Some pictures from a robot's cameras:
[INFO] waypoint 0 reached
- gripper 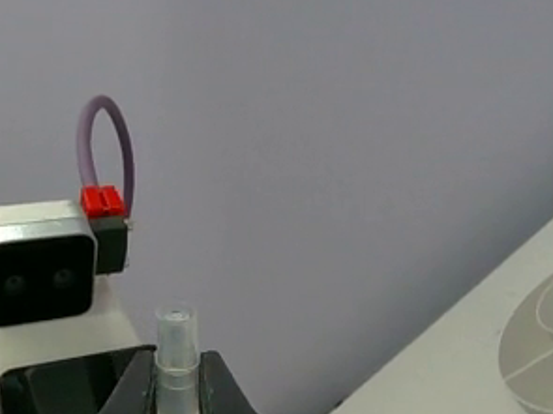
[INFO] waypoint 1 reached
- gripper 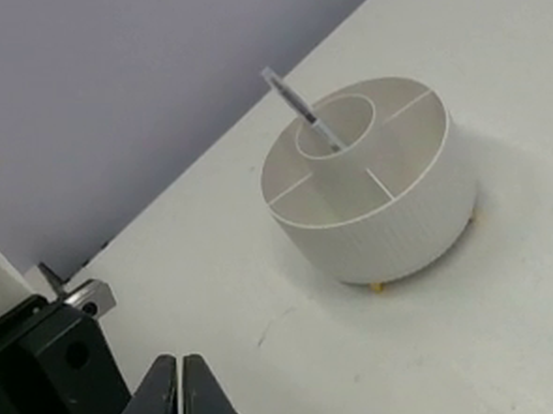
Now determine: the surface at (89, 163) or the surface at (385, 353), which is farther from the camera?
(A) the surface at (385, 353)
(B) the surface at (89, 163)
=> B
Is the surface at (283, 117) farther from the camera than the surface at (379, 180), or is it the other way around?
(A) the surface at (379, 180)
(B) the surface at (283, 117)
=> B
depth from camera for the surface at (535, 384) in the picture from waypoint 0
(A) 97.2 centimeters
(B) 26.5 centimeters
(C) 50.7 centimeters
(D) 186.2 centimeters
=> C
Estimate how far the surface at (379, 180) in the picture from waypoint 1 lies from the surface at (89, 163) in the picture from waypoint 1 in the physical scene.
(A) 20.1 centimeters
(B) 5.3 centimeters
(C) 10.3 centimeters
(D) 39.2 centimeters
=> D
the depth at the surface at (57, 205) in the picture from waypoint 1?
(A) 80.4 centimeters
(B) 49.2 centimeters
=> A
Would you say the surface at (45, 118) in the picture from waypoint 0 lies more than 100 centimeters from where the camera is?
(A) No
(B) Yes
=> A
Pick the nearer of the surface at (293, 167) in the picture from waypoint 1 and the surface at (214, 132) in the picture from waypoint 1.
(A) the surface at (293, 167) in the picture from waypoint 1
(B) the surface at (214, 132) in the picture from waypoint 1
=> A
